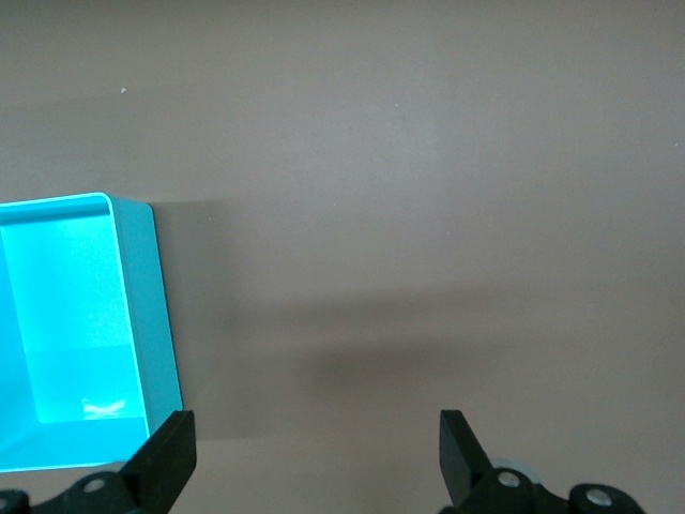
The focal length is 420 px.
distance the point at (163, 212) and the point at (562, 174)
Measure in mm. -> 514
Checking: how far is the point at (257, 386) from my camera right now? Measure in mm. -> 573
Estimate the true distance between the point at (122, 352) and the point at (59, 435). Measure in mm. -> 139
